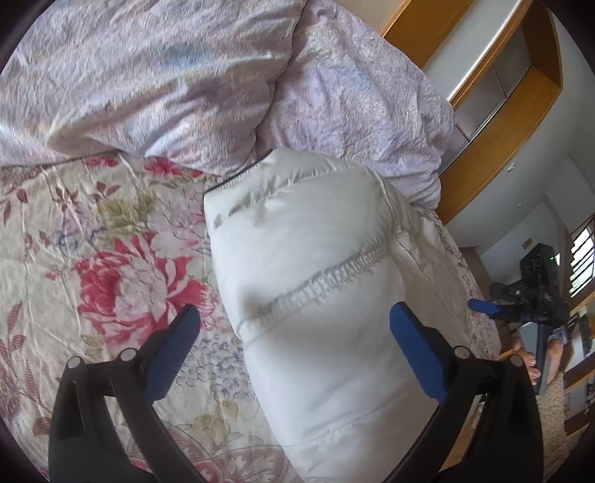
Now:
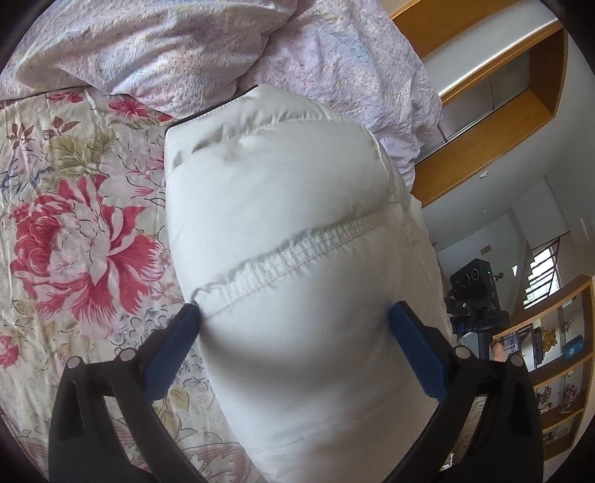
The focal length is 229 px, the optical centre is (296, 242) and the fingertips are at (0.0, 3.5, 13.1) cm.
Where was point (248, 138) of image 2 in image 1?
[271, 201]
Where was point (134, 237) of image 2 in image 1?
[187, 282]
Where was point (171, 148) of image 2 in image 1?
[210, 211]
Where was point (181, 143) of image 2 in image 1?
[218, 208]
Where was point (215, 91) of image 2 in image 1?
[237, 145]
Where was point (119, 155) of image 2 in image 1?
[163, 213]
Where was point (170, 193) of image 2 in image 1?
[214, 249]
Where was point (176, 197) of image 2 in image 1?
[220, 252]
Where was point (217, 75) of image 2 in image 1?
[236, 130]
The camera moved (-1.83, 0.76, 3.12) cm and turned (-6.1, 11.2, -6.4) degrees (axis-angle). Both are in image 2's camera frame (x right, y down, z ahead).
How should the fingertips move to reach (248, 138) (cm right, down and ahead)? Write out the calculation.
Same point in image 1: (271, 201)
Lens distortion: too large to triangulate
Depth by eye ≈ 11.1 cm
Right of the camera ≈ -2.6 cm
Down from the camera ≈ -5.5 cm
Offset = (right, down, depth) - fingertips = (-2.6, -5.5, 11.1) - (0.0, 3.5, 13.1) = (-2.6, -9.0, -2.0) cm
Would closing now pinch that exact spot? no
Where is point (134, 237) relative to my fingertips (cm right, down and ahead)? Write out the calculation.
Same point in image 1: (187, 282)
Lens distortion: too large to triangulate
Depth by eye ≈ 13.4 cm
Right of the camera ≈ -11.6 cm
Down from the camera ≈ -0.4 cm
Offset = (right, down, depth) - fingertips = (-11.6, -0.4, 13.4) - (0.0, 3.5, 13.1) = (-11.6, -3.9, 0.3) cm
Would closing now pinch that exact spot? no
